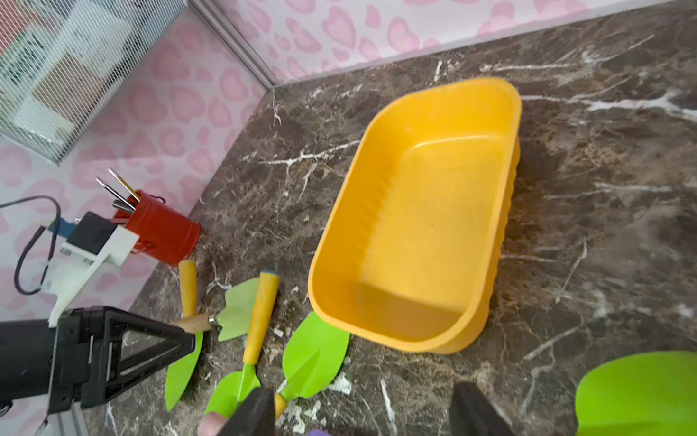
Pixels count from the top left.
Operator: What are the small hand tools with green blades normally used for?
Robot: Digging and scooping soil or sand
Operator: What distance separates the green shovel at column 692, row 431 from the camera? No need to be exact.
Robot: 171 millimetres, roughly.
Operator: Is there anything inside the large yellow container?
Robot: No, the yellow container is empty.
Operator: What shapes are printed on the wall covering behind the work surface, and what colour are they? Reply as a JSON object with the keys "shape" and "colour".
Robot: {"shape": "hearts", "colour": "pink"}
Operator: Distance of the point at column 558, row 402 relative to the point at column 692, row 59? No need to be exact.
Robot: Roughly 294 millimetres in a straight line.
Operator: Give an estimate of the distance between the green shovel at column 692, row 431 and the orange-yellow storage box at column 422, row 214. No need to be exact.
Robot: ~234 millimetres
